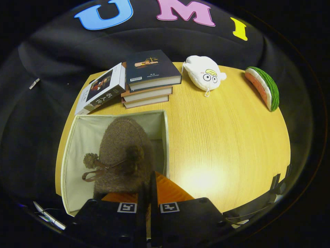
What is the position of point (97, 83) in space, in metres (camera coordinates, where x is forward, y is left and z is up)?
(0.393, 0.283, 0.208)

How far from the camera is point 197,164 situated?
0.989 ft

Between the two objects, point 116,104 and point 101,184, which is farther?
point 116,104

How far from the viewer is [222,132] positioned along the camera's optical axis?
13.67 inches

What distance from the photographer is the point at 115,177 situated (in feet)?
0.334

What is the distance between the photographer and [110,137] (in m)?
0.141

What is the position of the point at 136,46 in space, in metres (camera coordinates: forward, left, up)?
(0.492, 0.144, 0.519)

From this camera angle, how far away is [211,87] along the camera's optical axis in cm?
39.4

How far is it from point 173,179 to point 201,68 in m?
0.444

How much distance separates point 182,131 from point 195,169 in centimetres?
14.0

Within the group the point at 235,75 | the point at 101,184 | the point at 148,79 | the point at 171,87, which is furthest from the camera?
the point at 235,75

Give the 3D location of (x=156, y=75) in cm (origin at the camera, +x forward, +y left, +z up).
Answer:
(31.3, 2.0, 17.0)

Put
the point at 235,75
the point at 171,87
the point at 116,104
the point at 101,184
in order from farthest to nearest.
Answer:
the point at 235,75 → the point at 116,104 → the point at 171,87 → the point at 101,184

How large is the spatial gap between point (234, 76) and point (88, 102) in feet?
2.457

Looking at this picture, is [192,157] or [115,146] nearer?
[115,146]

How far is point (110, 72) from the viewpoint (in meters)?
0.379

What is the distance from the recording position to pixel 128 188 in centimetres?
9.2

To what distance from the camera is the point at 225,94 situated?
1.406 feet

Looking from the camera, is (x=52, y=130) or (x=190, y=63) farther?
(x=52, y=130)

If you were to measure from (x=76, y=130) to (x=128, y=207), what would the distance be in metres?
0.237

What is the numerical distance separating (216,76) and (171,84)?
0.656 feet

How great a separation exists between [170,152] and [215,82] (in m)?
0.336

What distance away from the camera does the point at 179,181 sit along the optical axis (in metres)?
0.279
